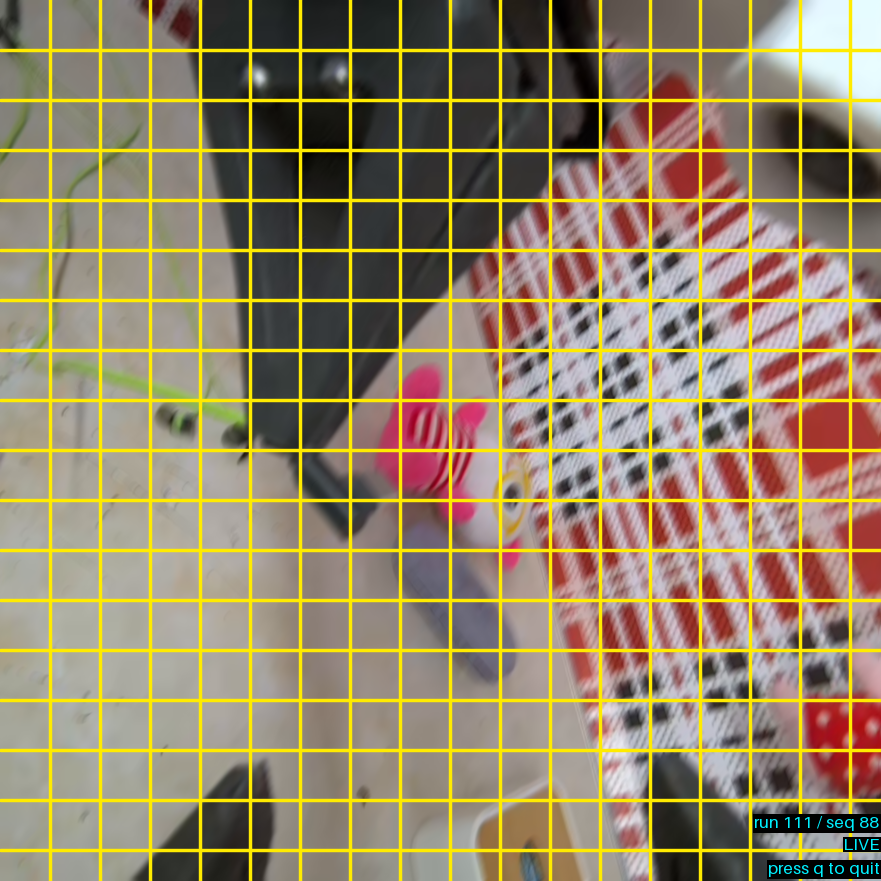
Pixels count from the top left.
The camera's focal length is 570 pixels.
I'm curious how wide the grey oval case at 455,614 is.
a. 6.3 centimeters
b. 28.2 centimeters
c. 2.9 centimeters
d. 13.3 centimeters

a

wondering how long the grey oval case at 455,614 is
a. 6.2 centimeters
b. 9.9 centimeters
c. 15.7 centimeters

c

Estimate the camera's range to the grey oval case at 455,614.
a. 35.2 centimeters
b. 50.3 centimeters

b

